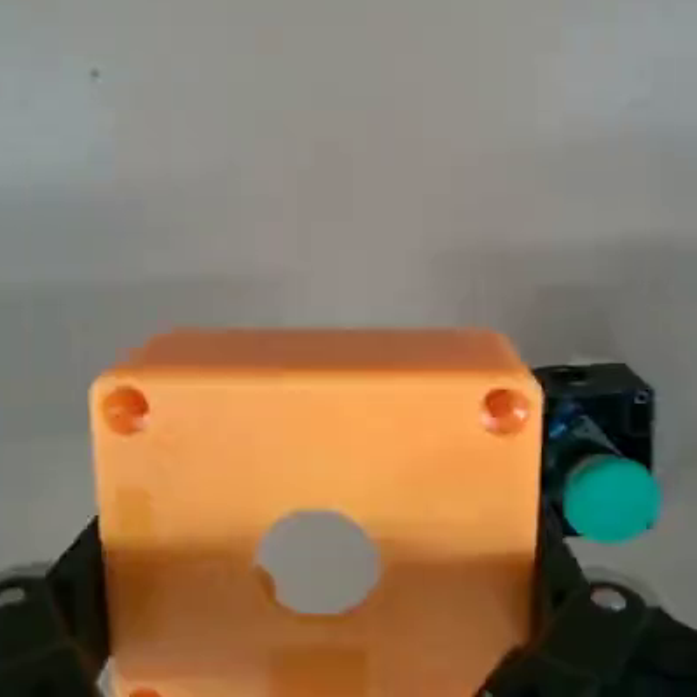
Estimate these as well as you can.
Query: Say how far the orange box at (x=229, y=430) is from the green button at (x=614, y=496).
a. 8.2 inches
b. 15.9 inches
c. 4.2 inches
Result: a
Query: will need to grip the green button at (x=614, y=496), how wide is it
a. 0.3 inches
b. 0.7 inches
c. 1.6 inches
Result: c
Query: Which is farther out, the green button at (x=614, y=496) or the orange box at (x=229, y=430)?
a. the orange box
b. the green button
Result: b
